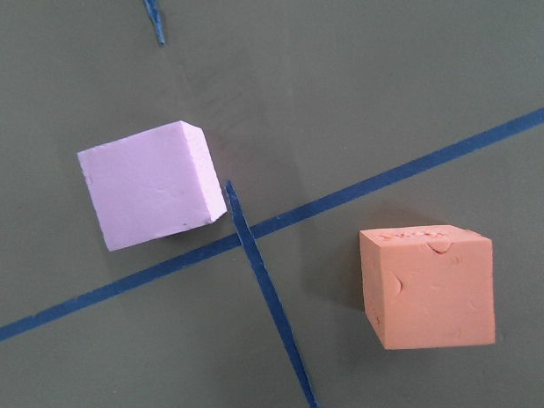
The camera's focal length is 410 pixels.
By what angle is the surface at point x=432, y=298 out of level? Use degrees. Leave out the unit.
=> 3
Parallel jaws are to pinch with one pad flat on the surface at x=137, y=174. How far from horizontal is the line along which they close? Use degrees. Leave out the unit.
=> 89
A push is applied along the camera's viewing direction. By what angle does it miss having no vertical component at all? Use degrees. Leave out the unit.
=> 84
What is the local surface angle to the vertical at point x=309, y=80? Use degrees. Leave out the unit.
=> 90
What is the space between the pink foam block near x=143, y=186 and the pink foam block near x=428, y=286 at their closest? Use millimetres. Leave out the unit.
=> 88
